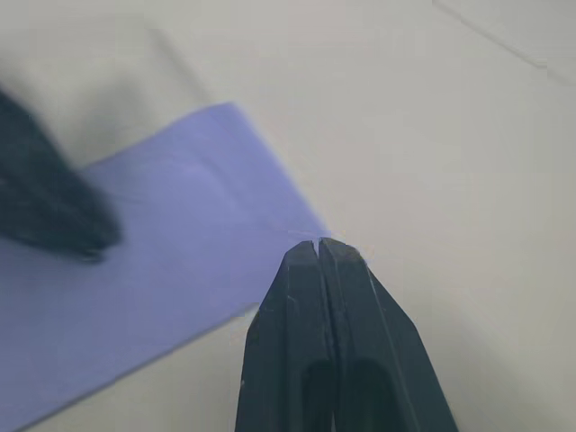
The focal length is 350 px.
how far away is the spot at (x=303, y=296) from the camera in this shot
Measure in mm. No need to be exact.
67 millimetres.

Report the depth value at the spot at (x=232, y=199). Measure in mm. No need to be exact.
116 millimetres.

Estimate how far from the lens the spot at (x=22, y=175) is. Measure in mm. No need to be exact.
81 millimetres.

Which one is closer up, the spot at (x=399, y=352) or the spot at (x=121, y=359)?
The spot at (x=399, y=352).

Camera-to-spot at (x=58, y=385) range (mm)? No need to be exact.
83 millimetres.

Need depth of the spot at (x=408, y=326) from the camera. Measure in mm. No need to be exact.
65 millimetres.

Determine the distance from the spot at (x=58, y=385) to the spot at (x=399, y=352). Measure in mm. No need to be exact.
79 millimetres.

